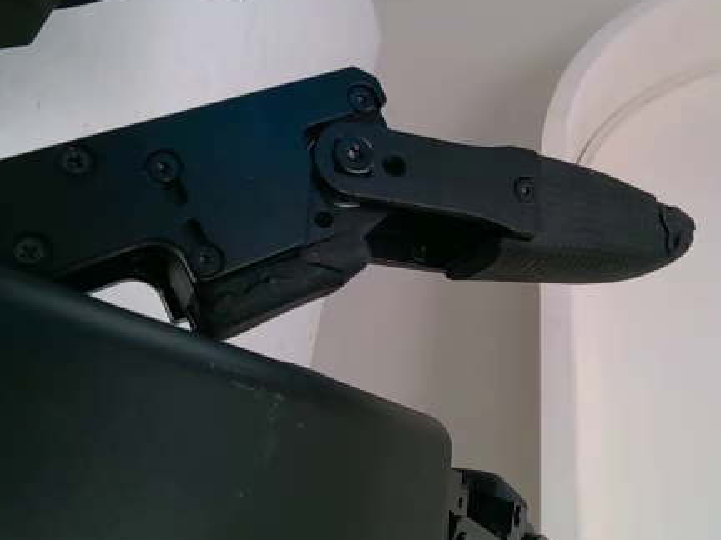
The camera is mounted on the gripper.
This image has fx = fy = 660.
What's the depth of the point at x=459, y=312 in this frame? (Unit: millimetres) A rough figure will do. -> Approximately 935 mm.
Guess how far the point at x=79, y=55 is from the lens. (Unit: millimetres) A rough figure will do. -> Approximately 356 mm.
Depth reading at the point at x=691, y=377? (Unit: millimetres) A rough figure will do. -> Approximately 788 mm.
Which has the larger depth value, the point at x=551, y=65 or the point at x=219, y=7? -> The point at x=551, y=65.
